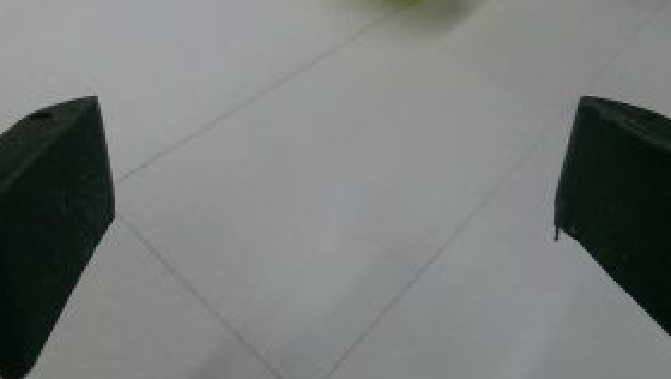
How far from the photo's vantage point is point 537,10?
269 millimetres

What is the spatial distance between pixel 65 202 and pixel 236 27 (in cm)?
16.9

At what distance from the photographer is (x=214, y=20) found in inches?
9.17

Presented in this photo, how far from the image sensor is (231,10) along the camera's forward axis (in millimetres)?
239

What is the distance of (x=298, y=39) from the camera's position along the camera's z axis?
230 mm

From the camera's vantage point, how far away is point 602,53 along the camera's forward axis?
0.818 feet

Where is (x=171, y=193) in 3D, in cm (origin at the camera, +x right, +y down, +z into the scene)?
(-5.3, 0.1, 16.6)

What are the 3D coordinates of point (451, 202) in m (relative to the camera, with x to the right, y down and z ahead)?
(0.039, 0.004, 0.178)

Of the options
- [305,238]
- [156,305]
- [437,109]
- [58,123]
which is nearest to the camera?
[58,123]

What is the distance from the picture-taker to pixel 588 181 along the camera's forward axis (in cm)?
8.0

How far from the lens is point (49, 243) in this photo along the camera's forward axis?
2.96 inches

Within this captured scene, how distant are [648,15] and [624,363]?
208mm

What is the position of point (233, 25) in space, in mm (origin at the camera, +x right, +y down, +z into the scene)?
(-47, -75, 232)

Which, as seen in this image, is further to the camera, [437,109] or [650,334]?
[437,109]

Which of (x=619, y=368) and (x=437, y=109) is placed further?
(x=437, y=109)

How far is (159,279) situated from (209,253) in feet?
0.053

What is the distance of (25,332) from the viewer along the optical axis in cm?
7.0

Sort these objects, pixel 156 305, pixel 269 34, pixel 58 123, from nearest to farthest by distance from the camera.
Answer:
pixel 58 123
pixel 156 305
pixel 269 34

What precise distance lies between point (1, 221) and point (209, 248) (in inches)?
3.57

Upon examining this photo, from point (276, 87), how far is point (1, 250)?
0.151 meters

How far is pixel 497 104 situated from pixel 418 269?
9.2cm

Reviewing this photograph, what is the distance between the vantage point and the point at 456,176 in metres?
0.186
